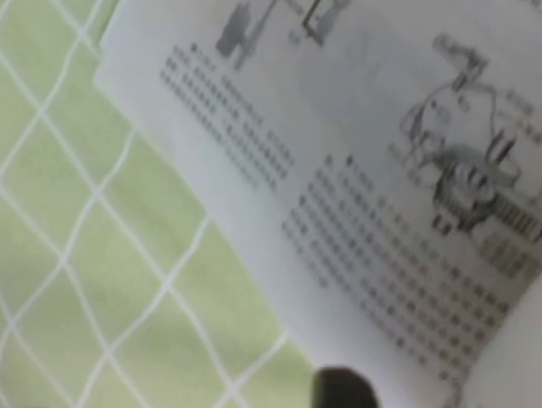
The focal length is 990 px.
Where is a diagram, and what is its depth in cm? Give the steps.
Pixel: (460, 155)
Opposite edges: (417, 185), (516, 139)
Span in pixels = √((516 − 417)² + (185 − 139)²) = 109 px
Physical span ≈ 2.9 cm
Distance from the camera = focal length × physical span ÷ span in pixels = 990 × 2.9 ÷ 109 = 26.3 cm
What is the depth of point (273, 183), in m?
0.31
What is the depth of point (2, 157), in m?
0.43
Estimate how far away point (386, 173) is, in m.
0.27
